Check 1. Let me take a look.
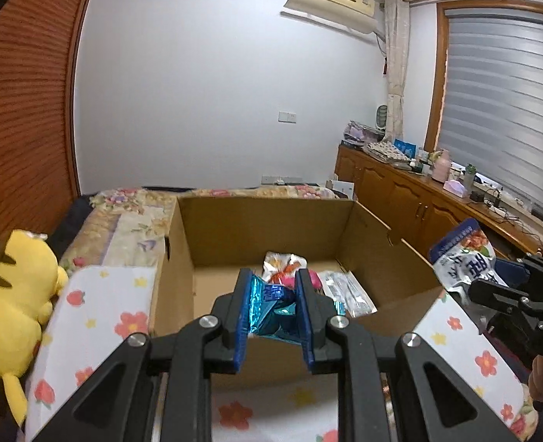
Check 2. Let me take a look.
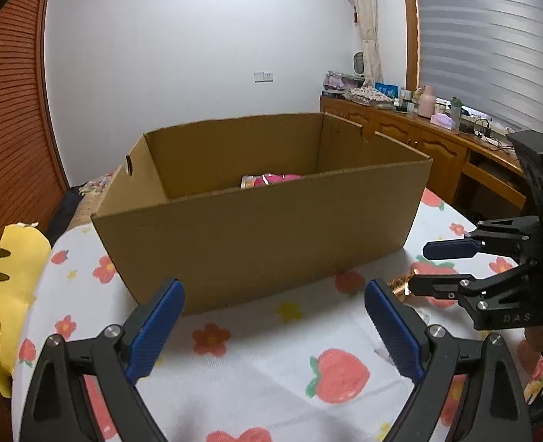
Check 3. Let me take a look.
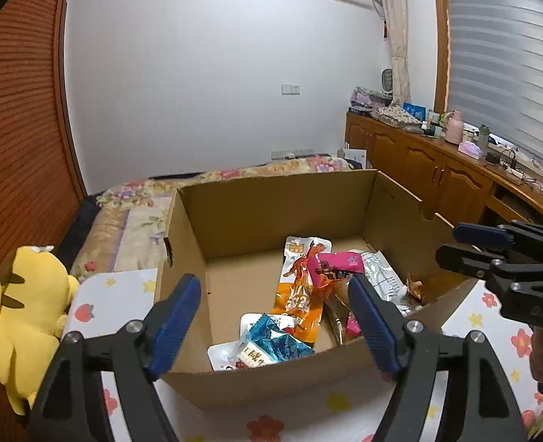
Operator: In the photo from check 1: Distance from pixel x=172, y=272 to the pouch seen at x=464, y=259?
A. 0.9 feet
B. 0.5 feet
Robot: A.
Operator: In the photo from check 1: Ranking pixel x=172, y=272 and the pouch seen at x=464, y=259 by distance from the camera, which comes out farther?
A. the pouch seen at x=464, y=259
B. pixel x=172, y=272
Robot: B.
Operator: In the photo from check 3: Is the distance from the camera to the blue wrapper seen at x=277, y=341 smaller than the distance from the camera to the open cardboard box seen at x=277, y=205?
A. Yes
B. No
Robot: A.
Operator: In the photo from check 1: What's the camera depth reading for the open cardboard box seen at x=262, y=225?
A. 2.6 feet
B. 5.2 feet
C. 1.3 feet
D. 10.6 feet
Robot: C.
